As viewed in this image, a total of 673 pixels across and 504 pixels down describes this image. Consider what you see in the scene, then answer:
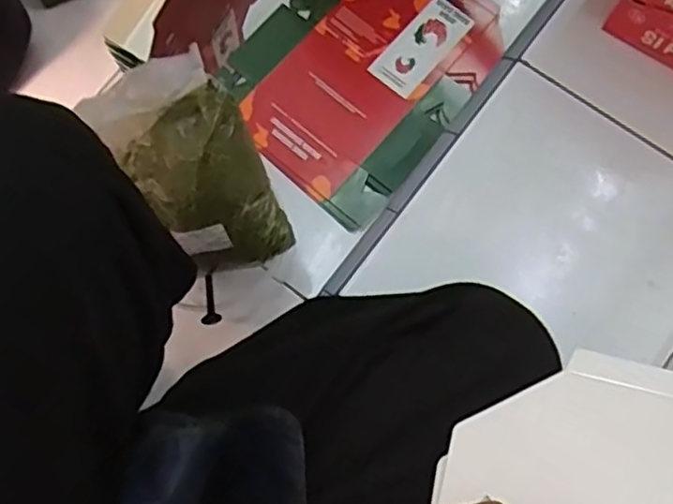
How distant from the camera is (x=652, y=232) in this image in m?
0.619

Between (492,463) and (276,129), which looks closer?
(492,463)

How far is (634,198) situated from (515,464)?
34.7 cm

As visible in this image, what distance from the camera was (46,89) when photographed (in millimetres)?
1171

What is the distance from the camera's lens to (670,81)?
2.191 ft

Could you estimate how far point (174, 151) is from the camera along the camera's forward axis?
642 millimetres

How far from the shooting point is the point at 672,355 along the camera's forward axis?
0.590m

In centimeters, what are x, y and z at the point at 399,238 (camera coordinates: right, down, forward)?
(5.9, -1.3, 62.0)

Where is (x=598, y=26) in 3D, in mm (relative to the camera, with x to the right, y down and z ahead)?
(267, -230, 672)

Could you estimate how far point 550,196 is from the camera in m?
0.626

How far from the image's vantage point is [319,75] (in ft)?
2.796

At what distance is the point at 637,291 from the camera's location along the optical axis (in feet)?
1.994

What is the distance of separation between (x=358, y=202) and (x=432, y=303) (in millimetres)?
365

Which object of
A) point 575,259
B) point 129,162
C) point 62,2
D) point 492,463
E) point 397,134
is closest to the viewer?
point 492,463

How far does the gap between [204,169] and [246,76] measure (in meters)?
0.284

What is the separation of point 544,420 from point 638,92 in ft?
1.371

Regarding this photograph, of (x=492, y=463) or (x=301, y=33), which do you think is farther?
(x=301, y=33)

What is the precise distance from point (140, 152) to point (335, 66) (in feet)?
1.000

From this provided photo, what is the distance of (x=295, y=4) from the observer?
0.884 meters

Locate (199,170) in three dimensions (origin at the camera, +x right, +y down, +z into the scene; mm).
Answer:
(-131, -78, 629)

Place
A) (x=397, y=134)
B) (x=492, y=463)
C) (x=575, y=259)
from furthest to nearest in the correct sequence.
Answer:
(x=397, y=134)
(x=575, y=259)
(x=492, y=463)

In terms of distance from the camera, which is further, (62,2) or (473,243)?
(62,2)

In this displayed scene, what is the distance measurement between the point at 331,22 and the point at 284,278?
34.6cm
